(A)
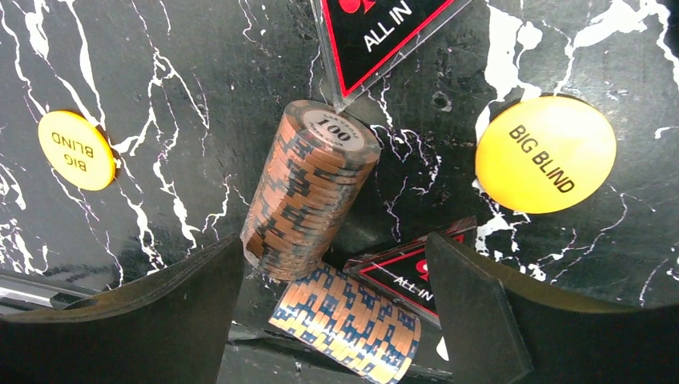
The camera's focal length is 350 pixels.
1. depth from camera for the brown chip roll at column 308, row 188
The scene depth at the brown chip roll at column 308, row 188 is 4.9 inches.
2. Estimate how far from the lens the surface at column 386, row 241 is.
Relative to the camera, the surface at column 386, row 241 sits at a depth of 6.9 inches.
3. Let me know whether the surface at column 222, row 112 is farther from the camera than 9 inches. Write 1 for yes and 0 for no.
0
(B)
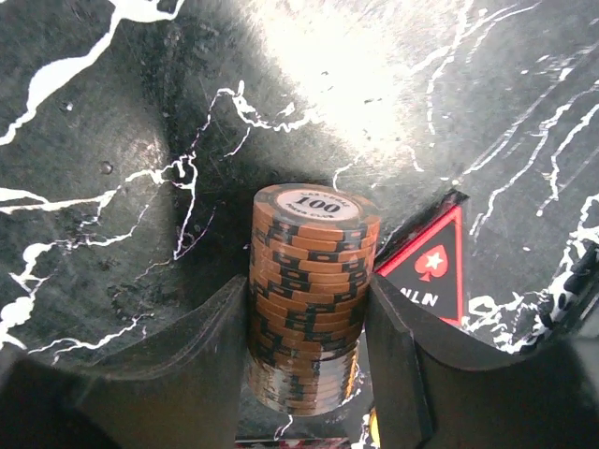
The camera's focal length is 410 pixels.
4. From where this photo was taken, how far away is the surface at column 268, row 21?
The distance between the lens and the surface at column 268, row 21 is 5.1 inches.
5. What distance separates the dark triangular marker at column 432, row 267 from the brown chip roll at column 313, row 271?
The segment joining the dark triangular marker at column 432, row 267 and the brown chip roll at column 313, row 271 has a length of 3.0 inches.
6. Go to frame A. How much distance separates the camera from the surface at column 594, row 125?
The depth of the surface at column 594, row 125 is 4.9 inches.
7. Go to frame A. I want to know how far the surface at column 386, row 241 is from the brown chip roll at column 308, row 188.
The vector from the surface at column 386, row 241 to the brown chip roll at column 308, row 188 has a length of 2.6 inches.
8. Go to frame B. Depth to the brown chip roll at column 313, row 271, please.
The brown chip roll at column 313, row 271 is at a depth of 4.6 inches.
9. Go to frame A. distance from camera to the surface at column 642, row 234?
The camera sees the surface at column 642, row 234 at a depth of 5.5 inches.
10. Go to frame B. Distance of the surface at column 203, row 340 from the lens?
The distance from the camera to the surface at column 203, row 340 comes out to 3.4 inches.
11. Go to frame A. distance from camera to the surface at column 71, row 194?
The scene depth at the surface at column 71, row 194 is 8.9 inches.
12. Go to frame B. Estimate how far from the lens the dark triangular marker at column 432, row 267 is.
The dark triangular marker at column 432, row 267 appears at a camera distance of 6.7 inches.
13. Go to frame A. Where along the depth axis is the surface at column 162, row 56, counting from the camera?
The scene depth at the surface at column 162, row 56 is 6.3 inches.
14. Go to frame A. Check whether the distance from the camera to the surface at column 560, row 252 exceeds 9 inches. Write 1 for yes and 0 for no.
0
